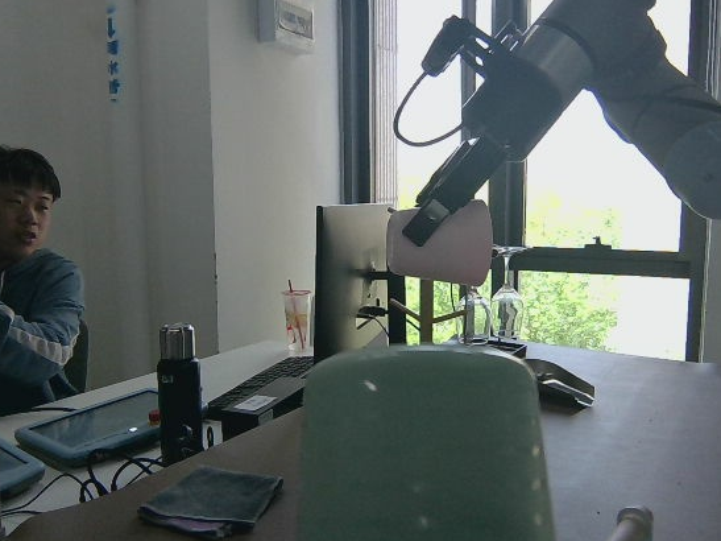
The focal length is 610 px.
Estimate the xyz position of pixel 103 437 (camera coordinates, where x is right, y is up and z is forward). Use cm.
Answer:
(-46.9, -30.5, 113.4)

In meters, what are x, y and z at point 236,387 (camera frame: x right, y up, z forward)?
(-0.293, -0.277, 1.463)

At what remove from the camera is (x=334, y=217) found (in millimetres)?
1166

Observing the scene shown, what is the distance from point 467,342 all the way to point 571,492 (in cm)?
68.0

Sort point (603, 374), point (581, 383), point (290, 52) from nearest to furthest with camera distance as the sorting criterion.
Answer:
point (581, 383)
point (603, 374)
point (290, 52)

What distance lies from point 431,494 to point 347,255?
3.716 ft

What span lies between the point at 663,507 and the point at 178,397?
2.444ft

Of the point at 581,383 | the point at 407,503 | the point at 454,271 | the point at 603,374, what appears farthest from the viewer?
the point at 603,374

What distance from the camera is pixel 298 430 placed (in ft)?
3.129

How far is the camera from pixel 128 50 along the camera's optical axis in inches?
101.43

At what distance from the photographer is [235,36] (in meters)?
2.620

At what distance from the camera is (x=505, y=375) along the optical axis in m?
0.126

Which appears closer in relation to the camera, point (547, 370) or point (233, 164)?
point (547, 370)

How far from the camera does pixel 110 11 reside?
2.546 m

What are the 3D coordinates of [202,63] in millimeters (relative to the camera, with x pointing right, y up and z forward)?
(-637, 833, 2500)

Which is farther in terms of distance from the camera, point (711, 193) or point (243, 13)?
point (243, 13)

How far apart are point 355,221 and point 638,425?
65.5 cm

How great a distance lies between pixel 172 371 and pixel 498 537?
1.003m

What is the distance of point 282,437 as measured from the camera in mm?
930

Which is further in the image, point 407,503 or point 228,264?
point 228,264

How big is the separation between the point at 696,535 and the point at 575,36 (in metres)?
0.525

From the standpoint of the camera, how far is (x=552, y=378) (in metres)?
1.126

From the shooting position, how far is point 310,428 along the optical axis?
130 mm
